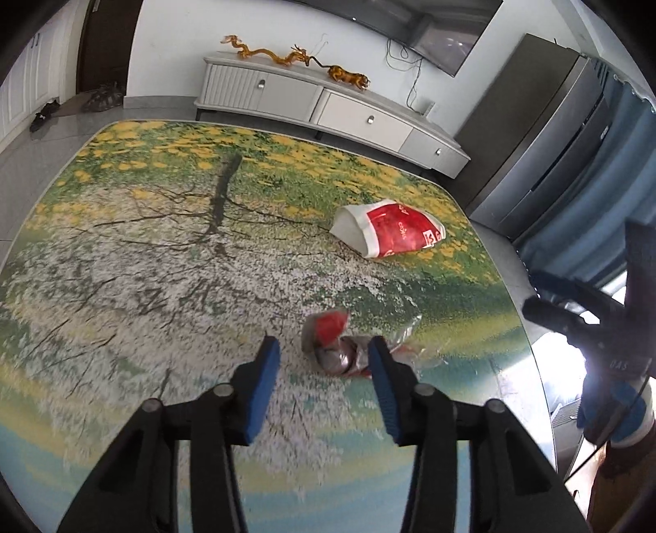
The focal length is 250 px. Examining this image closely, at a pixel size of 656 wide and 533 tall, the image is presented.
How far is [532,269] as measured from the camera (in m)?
1.71

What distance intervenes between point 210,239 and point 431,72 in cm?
187.5

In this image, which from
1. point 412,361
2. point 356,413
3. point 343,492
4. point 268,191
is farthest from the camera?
point 268,191

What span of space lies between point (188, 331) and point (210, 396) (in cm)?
7.4

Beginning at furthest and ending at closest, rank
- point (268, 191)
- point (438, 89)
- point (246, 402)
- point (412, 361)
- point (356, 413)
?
point (438, 89), point (268, 191), point (412, 361), point (356, 413), point (246, 402)

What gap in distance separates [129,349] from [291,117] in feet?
4.52

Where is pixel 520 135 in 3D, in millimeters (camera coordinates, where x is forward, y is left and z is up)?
(1089, -1298, 939)

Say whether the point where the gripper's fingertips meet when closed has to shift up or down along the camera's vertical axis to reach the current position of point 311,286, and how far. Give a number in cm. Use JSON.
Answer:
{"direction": "up", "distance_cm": 2.7}

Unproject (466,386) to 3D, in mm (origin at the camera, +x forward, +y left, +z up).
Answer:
(182, -126, -97)

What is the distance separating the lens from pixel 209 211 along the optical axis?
0.615 ft

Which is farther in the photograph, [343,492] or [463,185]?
[463,185]

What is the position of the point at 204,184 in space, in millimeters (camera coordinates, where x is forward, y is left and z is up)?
(202, 111, 84)

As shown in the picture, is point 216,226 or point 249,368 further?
point 216,226

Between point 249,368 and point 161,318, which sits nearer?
point 249,368

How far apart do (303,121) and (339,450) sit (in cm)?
143.0

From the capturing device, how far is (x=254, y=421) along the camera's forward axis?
0.07m

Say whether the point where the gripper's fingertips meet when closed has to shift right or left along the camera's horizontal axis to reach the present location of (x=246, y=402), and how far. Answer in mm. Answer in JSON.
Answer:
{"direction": "left", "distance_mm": 25}

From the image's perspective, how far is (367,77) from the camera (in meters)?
1.22

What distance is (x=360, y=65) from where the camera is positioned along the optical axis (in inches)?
44.86

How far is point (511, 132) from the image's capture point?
1146 millimetres

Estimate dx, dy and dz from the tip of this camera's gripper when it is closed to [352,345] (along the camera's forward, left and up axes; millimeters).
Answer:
(9, -16, -5)

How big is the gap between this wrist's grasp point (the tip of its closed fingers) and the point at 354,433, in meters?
0.06

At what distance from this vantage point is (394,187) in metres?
0.34

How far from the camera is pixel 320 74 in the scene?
41.67 inches

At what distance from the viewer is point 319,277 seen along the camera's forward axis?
191 mm

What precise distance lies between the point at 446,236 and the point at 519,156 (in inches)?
61.16

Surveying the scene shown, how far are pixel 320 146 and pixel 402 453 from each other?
1.217 feet
